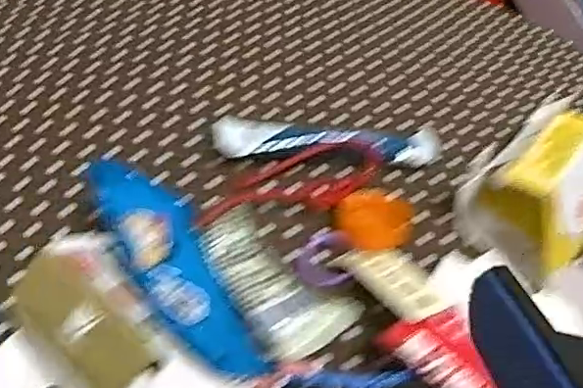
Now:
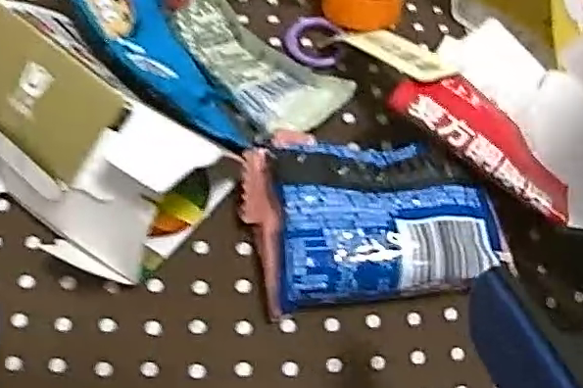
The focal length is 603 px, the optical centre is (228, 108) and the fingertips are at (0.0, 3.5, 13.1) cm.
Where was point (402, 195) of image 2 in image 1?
out of view
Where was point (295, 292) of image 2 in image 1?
out of view
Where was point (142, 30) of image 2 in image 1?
[174, 255]
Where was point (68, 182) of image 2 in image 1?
out of view
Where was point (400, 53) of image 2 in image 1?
[401, 284]
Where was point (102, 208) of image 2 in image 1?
out of view
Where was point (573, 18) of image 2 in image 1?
[567, 233]
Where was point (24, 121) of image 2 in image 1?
[70, 347]
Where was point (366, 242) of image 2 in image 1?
out of view
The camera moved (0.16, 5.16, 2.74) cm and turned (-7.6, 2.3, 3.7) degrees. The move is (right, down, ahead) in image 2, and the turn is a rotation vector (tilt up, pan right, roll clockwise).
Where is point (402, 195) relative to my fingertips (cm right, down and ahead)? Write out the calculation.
In image 1: out of view, so can't triangulate
Estimated depth ≈ 15.9 cm
Right of the camera ≈ 4.7 cm
Down from the camera ≈ 2.4 cm
Offset = (right, down, depth) - fingertips = (4.7, 2.4, 15.9) - (0.0, 3.5, 13.1) = (4.7, -1.1, 2.8) cm
Between the fingers? no
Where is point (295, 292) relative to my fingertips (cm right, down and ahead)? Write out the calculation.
In image 1: out of view, so can't triangulate
Estimated depth ≈ 14.6 cm
Right of the camera ≈ 1.7 cm
Down from the camera ≈ 4.6 cm
Offset = (right, down, depth) - fingertips = (1.7, 4.6, 14.6) - (0.0, 3.5, 13.1) = (1.7, 1.1, 1.5) cm
Between the fingers? maybe
